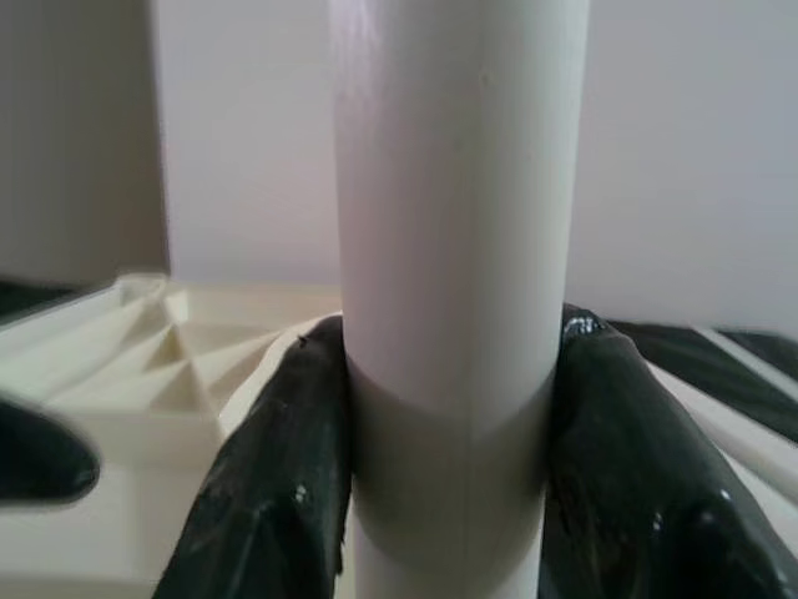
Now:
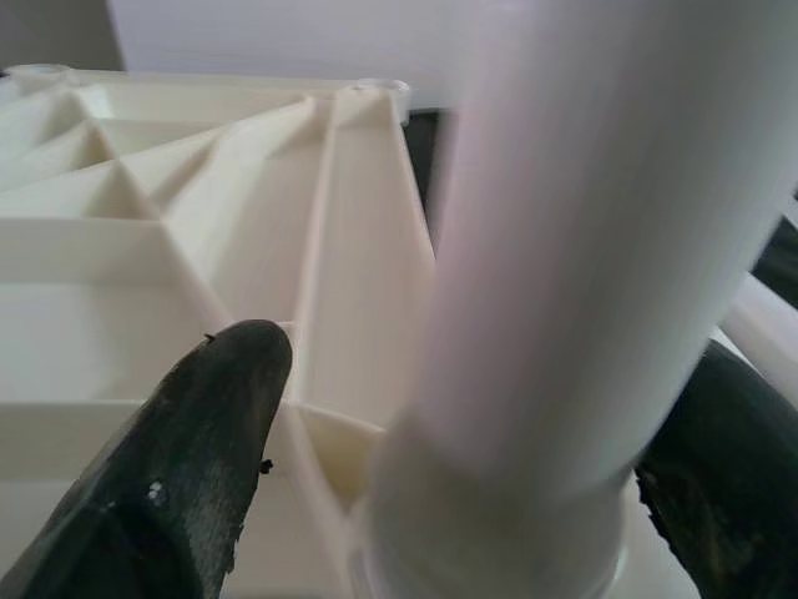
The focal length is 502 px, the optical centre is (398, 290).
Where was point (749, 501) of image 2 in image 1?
on the gripper
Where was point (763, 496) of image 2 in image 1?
on the gripper
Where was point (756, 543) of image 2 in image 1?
on the gripper
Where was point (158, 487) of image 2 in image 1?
on the gripper
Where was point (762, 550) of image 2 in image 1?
on the gripper
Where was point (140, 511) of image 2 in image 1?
on the gripper
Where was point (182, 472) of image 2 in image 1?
on the gripper
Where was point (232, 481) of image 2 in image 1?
on the gripper
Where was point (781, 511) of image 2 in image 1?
on the gripper
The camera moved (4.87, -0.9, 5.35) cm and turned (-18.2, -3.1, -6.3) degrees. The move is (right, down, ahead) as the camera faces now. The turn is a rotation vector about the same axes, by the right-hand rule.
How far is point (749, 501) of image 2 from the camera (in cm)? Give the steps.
In image 1: it moves with the camera, so can't triangulate
Estimated depth ≈ 6.1 cm
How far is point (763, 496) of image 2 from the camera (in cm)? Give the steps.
In image 1: it moves with the camera, so can't triangulate
Estimated depth ≈ 6.0 cm
